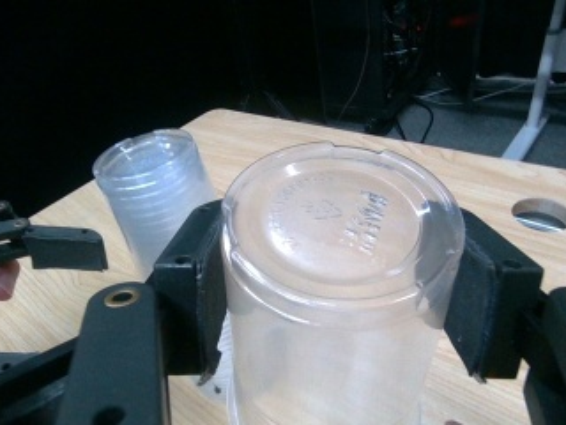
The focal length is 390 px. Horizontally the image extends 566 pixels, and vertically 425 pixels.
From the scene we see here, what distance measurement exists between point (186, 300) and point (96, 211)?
49.1cm

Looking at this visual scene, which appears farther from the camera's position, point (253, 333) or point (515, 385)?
point (515, 385)

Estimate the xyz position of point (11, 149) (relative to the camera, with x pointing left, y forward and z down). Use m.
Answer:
(0.738, 1.050, -0.171)

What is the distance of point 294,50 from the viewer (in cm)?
155.7

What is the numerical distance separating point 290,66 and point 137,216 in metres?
1.552

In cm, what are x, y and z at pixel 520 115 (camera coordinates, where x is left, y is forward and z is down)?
(-103.7, 164.8, -42.0)

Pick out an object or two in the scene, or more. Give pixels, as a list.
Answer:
- upside-down clear plastic cup (340, 266)

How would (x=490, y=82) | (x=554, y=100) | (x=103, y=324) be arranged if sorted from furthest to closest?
1. (x=490, y=82)
2. (x=554, y=100)
3. (x=103, y=324)

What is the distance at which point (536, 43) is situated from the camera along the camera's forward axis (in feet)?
5.675

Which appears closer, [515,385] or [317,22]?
[515,385]

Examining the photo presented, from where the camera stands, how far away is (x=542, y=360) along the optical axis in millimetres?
67

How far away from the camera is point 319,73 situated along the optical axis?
5.114 ft

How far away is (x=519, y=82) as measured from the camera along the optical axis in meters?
1.833

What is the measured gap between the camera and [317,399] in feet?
0.263

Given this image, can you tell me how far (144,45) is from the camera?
126.0 cm

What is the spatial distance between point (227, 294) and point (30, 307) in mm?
385

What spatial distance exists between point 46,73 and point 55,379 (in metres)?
1.235

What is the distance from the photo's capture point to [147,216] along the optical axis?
18.0 cm
